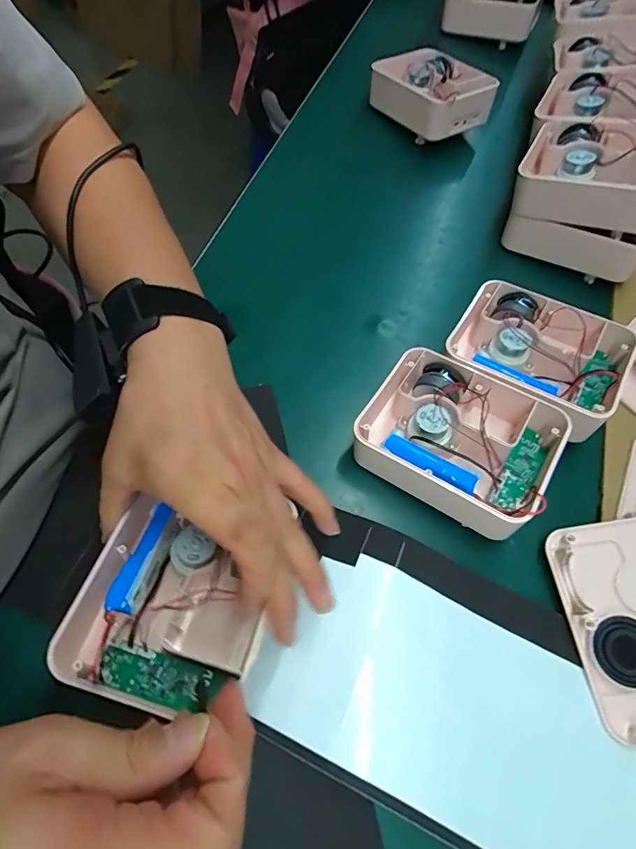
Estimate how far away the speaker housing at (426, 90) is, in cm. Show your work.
Opposite edges: (369, 95), (496, 95)
Actual size ≈ 15.0 cm
Size in pixels = 496 - 369 = 127 px
Focal length ≈ 440 px
Distance from the camera = focal length · actual size / size in pixels = 440 · 15.0 / 127 = 52.0 cm
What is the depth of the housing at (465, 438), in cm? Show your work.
Opposite edges: (360, 411), (545, 504)
Actual size ≈ 14.9 cm
Size in pixels = √((545 - 360)² + (504 - 411)²) = 207 px
Distance from the camera = focal length · actual size / size in pixels = 440 · 14.9 / 207 = 31.7 cm
